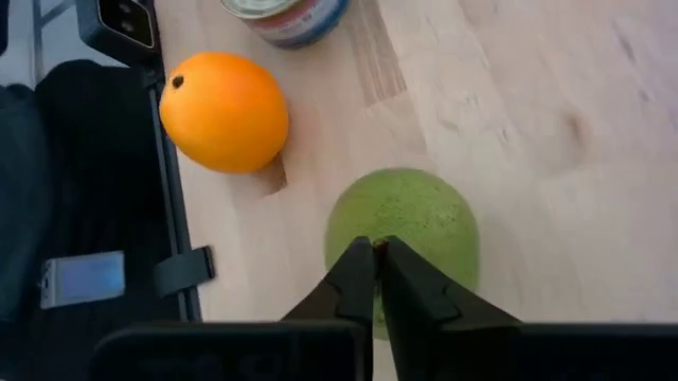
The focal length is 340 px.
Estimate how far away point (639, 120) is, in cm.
16.4
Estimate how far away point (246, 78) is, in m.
0.191
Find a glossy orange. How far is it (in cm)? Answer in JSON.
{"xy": [224, 111], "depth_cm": 18.4}
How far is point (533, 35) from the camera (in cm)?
18.6
